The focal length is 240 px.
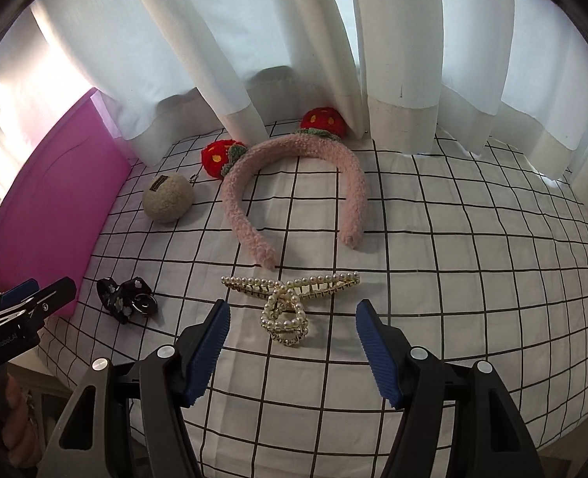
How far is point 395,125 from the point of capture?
0.748ft

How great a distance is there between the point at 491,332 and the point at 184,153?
461 millimetres

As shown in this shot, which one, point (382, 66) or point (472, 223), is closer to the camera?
point (382, 66)

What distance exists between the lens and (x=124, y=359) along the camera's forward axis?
18.7 cm

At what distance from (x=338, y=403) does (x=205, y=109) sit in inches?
16.42

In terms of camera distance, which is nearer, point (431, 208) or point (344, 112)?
point (431, 208)

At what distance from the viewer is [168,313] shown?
208 mm

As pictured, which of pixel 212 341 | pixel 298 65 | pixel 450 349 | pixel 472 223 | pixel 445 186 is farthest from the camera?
pixel 298 65

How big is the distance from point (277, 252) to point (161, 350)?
0.156 meters

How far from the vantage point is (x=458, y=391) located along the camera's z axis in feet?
0.186

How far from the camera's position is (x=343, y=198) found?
0.785 feet

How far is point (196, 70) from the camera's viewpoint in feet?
0.651

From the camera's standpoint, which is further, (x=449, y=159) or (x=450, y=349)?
(x=449, y=159)

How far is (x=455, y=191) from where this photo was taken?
0.220 meters

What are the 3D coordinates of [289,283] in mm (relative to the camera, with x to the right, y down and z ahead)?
(-3, 32, 172)

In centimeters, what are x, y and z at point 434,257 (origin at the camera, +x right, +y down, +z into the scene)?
(12.6, 1.5, 18.9)

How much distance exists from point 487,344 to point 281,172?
0.275 metres

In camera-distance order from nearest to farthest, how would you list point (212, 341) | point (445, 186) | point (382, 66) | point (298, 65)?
point (212, 341)
point (382, 66)
point (445, 186)
point (298, 65)

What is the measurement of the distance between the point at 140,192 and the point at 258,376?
0.326 m

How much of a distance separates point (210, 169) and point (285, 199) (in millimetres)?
99

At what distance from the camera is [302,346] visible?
175mm

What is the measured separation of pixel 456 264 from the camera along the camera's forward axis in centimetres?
18.1

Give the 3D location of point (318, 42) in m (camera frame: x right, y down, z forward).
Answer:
(0.024, -0.193, 0.177)
